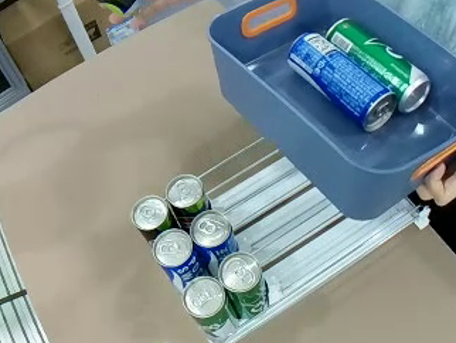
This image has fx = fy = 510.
(1) Determine the physical width of the blue can at [368, 102].
Solution: 1.8 inches
